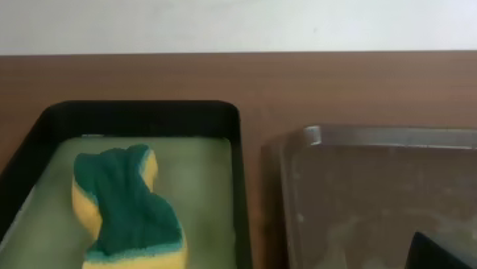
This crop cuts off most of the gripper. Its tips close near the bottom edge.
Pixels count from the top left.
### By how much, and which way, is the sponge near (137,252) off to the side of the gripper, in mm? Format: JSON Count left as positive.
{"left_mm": 38}

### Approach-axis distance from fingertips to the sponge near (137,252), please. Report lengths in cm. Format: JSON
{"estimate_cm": 13.4}

